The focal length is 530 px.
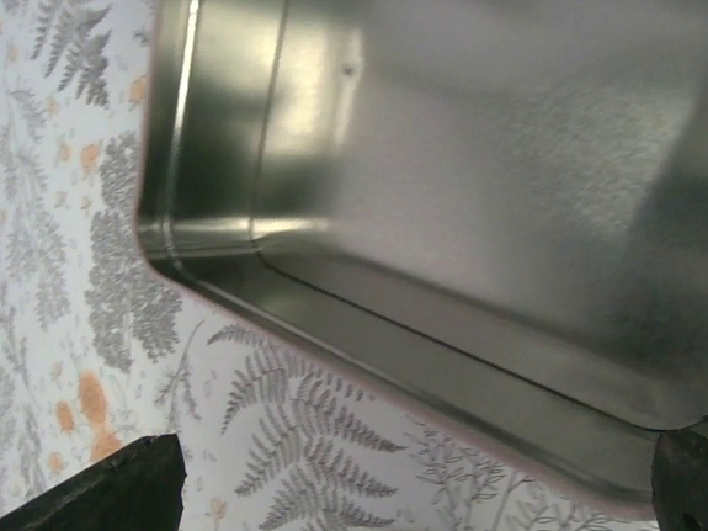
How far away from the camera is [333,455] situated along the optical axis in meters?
0.218

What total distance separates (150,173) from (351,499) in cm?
14.5

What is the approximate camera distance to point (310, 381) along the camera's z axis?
0.730 ft

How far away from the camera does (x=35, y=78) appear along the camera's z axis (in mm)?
345

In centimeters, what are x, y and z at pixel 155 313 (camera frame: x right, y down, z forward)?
(-10.2, 2.5, 28.6)

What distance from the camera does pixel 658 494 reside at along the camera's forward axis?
8.7 centimetres

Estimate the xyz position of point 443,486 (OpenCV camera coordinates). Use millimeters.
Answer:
(32, 79, 187)

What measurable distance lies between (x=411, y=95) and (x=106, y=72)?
0.197 metres

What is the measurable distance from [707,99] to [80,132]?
0.313 metres

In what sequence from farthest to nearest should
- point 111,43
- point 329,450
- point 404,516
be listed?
point 111,43, point 329,450, point 404,516

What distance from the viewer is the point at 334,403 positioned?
0.216 m

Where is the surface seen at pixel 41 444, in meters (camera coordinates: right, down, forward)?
(-0.209, 0.120, 0.376)

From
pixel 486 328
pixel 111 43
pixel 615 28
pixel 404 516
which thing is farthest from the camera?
pixel 111 43

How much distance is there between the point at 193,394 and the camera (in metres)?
0.271

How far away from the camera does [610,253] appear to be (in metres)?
0.145

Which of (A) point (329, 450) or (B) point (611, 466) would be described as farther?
(A) point (329, 450)

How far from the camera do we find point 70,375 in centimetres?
34.5

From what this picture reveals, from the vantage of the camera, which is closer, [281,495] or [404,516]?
[404,516]

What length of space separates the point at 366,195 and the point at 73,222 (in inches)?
8.49

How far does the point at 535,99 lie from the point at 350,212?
0.256ft

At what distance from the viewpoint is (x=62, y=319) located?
34.6 cm

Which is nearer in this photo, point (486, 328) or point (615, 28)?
point (615, 28)

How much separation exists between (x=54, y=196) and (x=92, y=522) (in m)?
0.316
